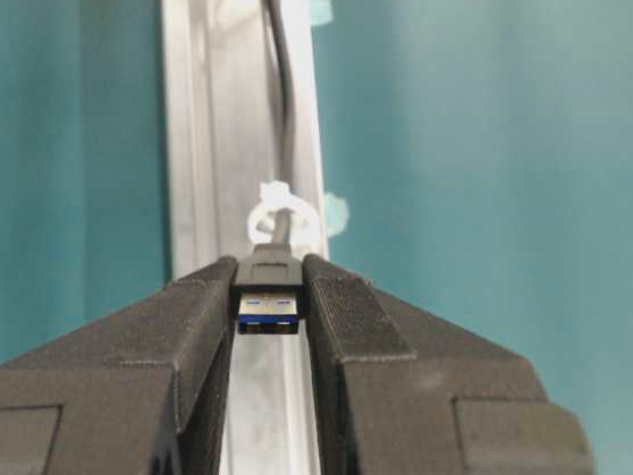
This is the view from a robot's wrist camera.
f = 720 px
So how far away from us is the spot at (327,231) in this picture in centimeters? 30.1 cm
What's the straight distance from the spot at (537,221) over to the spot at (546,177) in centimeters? 2.0 cm
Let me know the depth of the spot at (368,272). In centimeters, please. 29.9 cm
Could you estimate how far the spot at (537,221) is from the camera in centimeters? 30.1 cm
